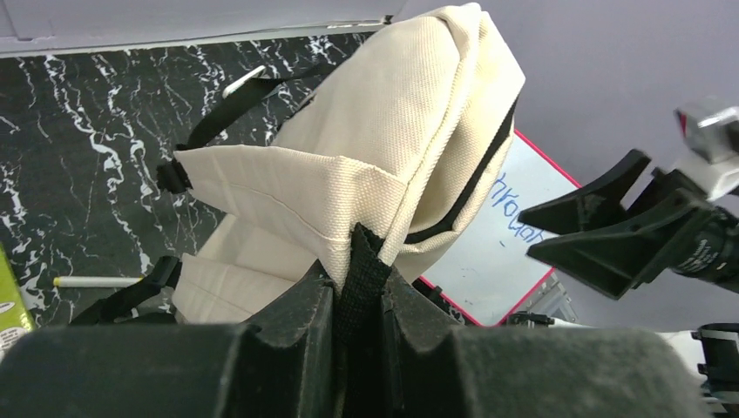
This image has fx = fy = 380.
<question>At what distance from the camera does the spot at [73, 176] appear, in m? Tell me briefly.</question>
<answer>Depth: 0.52 m.</answer>
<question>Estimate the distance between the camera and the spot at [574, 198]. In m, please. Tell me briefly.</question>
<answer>Maybe 0.36 m.</answer>
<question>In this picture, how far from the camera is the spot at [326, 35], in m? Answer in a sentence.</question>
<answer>I'd say 0.86 m.</answer>
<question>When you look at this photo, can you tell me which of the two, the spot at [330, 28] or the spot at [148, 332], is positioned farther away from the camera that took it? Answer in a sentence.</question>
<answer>The more distant is the spot at [330, 28].</answer>
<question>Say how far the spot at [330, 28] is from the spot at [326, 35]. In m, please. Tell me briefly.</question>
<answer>approx 0.03 m</answer>
